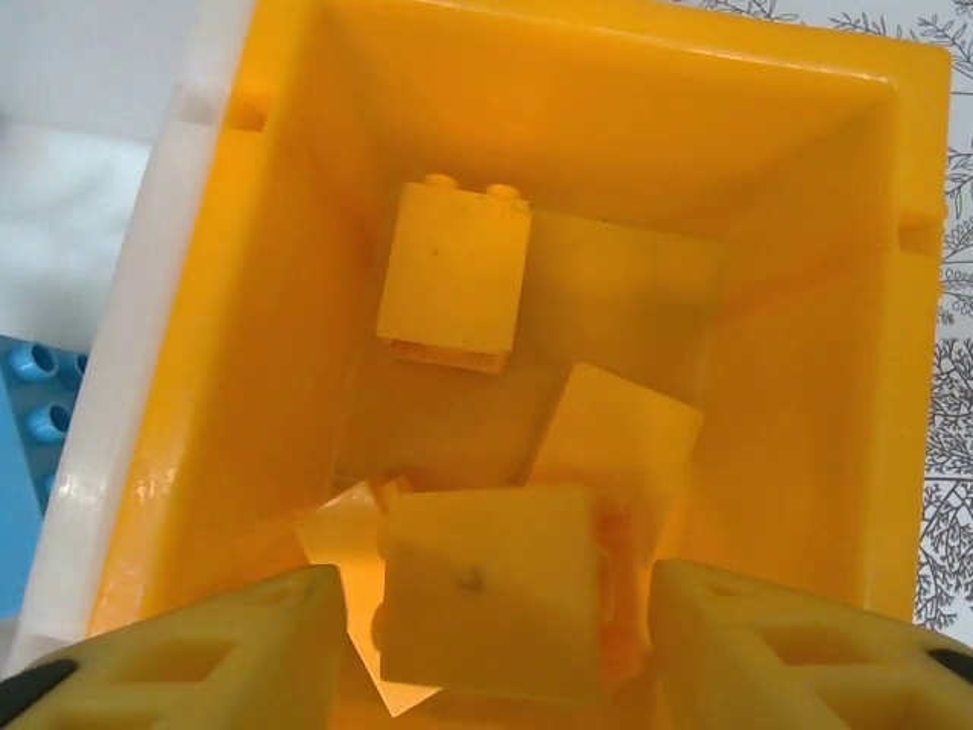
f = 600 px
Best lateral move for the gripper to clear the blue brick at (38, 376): right.
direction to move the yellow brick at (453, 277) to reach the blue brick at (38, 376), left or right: left
